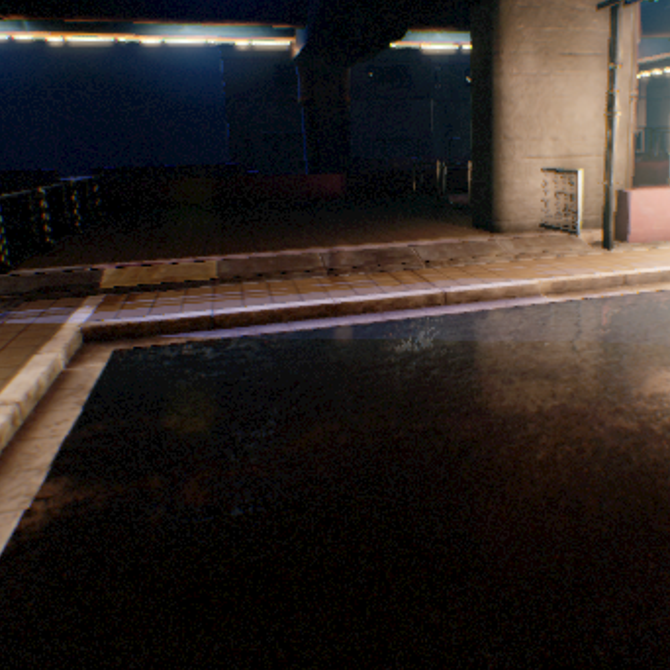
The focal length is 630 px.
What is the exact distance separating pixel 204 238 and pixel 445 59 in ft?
154

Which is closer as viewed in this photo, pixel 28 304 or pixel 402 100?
pixel 28 304

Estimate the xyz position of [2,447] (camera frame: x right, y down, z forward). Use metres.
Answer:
(-2.38, 0.80, 5.13)

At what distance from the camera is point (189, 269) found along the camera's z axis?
1008 centimetres

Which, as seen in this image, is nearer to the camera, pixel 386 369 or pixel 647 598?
pixel 647 598

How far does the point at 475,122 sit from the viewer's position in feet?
40.6

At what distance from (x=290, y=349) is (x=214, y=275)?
3.29 metres

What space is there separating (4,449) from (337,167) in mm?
37970

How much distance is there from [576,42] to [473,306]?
262 inches

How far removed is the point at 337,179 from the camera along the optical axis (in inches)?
802

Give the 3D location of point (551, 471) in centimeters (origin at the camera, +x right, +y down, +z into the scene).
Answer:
(146, 91, 411)

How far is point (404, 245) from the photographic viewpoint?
10763 millimetres

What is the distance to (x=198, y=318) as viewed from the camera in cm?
794

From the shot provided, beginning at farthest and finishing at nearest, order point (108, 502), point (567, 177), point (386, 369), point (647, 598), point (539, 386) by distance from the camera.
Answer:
point (567, 177) > point (386, 369) > point (539, 386) > point (108, 502) > point (647, 598)

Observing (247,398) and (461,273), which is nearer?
(247,398)

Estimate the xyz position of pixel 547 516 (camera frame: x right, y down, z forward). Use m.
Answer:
(1.27, 1.06, 3.64)

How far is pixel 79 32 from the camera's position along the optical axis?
3309cm

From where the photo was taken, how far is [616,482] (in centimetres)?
389

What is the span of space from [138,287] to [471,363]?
5462mm

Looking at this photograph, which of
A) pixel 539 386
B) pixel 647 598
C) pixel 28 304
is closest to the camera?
pixel 647 598

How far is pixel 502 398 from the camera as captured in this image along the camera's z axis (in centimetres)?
532

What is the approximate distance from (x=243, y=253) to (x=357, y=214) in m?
6.14

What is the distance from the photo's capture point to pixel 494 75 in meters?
11.3
